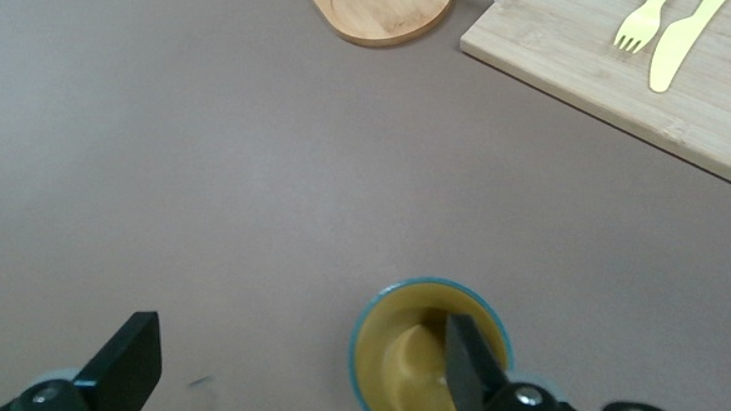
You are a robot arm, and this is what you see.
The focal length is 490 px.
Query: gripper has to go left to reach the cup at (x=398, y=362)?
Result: No.
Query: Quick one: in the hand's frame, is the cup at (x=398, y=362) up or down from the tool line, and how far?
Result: Down 6.2 centimetres.
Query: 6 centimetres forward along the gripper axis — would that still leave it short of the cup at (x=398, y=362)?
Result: Yes.
